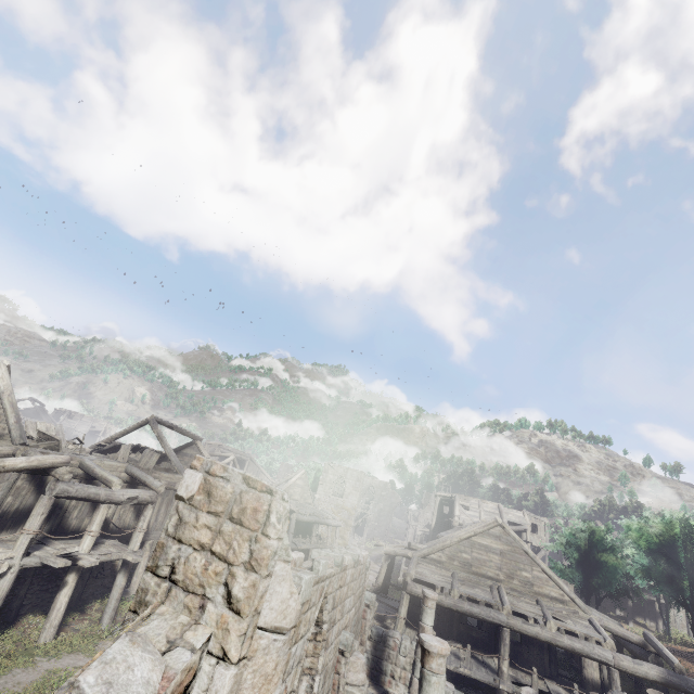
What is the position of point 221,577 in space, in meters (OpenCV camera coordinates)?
(-1.27, 2.34, 3.52)

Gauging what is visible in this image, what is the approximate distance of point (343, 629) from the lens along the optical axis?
10.3 m

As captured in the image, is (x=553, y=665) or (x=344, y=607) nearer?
(x=344, y=607)

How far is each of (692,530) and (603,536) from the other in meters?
5.24

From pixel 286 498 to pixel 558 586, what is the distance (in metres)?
20.8

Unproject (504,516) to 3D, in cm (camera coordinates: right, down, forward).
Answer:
(1631, 1755, 3588)

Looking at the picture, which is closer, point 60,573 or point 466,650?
point 60,573

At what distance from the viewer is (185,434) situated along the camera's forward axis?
86.3 ft

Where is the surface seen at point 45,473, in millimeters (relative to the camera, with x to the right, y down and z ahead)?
(-11695, 4892, 13438)

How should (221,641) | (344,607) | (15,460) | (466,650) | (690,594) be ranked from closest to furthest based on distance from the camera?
(221,641) < (344,607) < (15,460) < (466,650) < (690,594)

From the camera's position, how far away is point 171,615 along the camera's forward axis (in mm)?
3410

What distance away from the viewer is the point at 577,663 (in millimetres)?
18766

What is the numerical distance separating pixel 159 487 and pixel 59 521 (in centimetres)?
360

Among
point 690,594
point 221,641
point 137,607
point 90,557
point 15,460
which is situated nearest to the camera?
point 221,641

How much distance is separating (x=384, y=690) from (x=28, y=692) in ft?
37.9

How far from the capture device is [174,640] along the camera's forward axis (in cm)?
318

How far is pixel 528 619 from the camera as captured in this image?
1573cm

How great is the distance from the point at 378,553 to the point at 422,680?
5534 cm

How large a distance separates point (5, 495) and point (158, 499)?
7354 millimetres

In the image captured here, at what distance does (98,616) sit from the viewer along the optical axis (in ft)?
47.3

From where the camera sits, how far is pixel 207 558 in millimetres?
3619

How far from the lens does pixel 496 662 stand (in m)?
16.1

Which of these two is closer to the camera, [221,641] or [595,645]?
[221,641]
